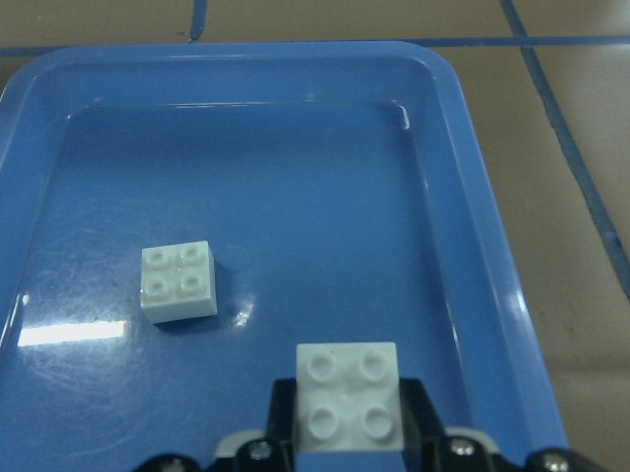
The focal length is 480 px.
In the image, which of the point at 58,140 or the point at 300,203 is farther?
the point at 58,140

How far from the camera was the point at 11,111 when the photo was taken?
0.265 meters

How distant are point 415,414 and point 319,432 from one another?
0.029 metres

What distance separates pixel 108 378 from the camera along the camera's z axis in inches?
8.56

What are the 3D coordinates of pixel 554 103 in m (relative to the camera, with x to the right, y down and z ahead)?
(0.160, -0.089, 0.317)

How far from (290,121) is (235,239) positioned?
3.59 inches

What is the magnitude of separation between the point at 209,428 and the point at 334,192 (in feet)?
0.456

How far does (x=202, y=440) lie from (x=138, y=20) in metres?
0.308

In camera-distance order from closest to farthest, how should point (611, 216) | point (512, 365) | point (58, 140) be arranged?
point (512, 365)
point (611, 216)
point (58, 140)

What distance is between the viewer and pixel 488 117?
12.18 inches

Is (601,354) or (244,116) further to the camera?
(244,116)

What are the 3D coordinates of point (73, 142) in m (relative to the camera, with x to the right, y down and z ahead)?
(-0.148, -0.058, 0.292)

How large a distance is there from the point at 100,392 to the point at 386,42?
0.252m

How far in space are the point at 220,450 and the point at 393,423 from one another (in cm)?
4.7

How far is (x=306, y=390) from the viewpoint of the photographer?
0.145 meters

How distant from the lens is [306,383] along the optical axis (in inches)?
5.78

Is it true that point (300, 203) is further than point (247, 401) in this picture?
Yes

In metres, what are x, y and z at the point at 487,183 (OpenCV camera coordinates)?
(0.087, -0.026, 0.239)

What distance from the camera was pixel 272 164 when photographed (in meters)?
0.284

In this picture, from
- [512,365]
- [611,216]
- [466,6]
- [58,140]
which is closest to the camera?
[512,365]

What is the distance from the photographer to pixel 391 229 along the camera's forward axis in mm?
260

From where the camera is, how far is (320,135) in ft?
0.972

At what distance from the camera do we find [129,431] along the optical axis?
20.6 cm
